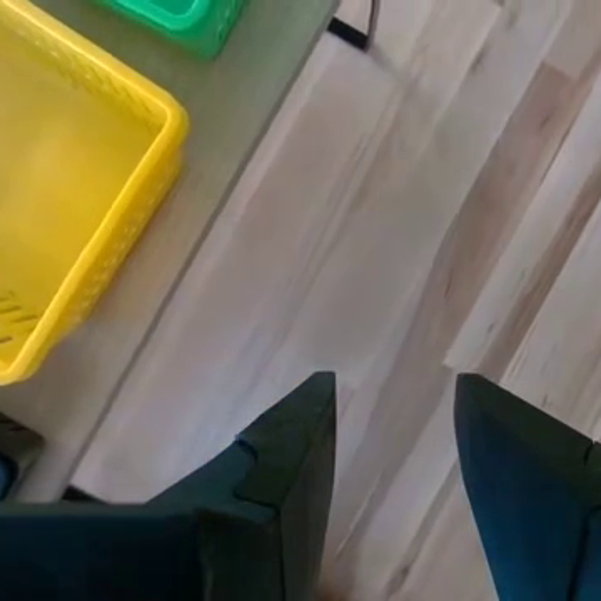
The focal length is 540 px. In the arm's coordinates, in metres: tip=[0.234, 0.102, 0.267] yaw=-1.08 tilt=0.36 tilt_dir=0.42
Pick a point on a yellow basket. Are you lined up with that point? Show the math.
Yellow basket: pixel (2, 139)
Going straight down, the gripper lands at: (361, 336)
Gap right in the picture ≈ -0.167 m
Gap up in the picture ≈ 0.096 m
Picture right, in the arm's axes = (cos(yaw), sin(yaw)) = (cos(-1.08), sin(-1.08)) = (0.471, -0.882)
Picture up, in the arm's axes = (-sin(yaw), cos(yaw)) = (0.882, 0.471)
Move = gap right × picture right + gap up × picture up = -0.167 × (0.471, -0.882) + 0.096 × (0.882, 0.471) = (0.006, 0.193) m
Target = tip + move = (0.234, 0.102) + (0.006, 0.193) = (0.240, 0.295) m
Length of the move = √(0.006² + 0.193²) = 0.193 m
Lined up (within 0.02 m)? 0.193 ≥ 0.02, so no
